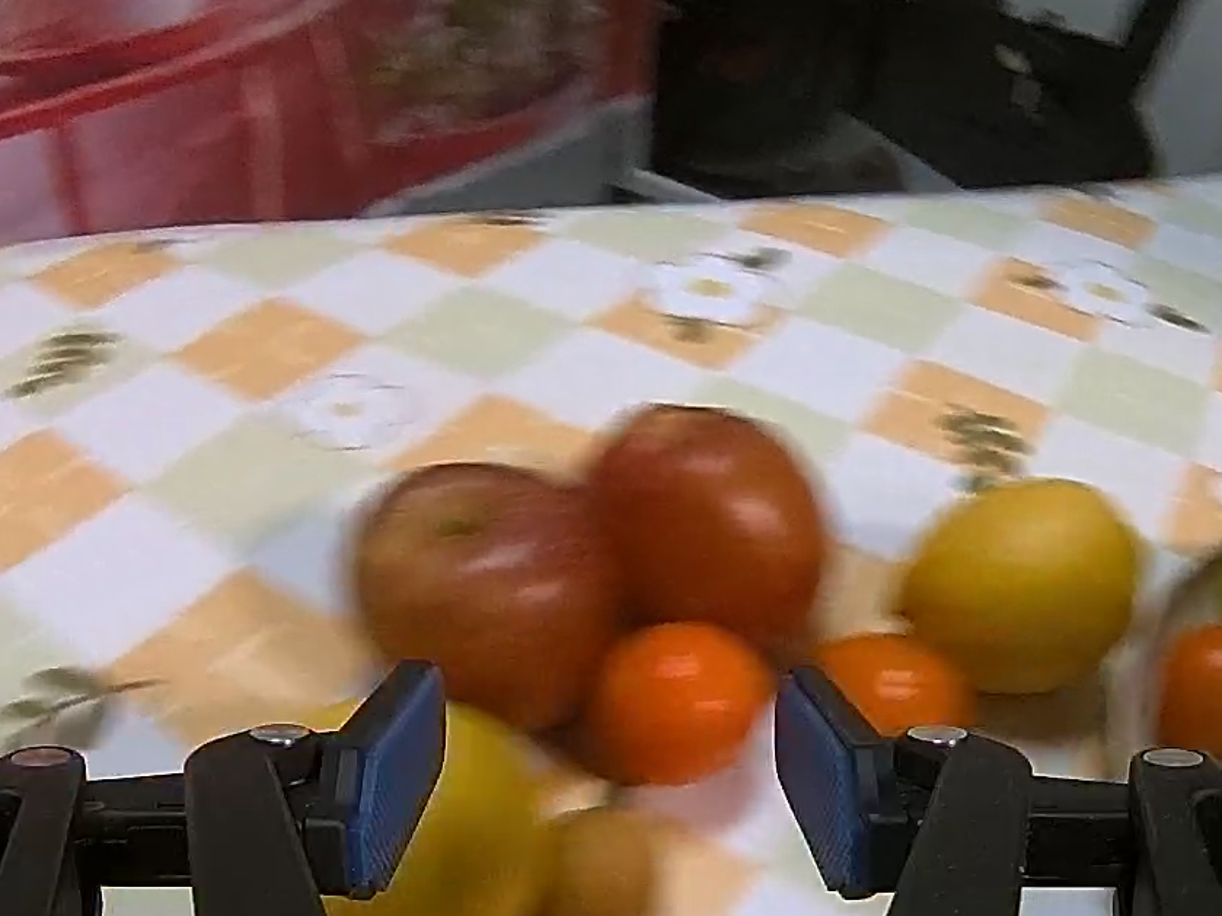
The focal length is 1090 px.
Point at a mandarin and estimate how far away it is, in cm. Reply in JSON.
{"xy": [679, 702], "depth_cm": 23.1}
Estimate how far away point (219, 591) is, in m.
0.29
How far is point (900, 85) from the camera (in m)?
1.31
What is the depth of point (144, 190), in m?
0.85
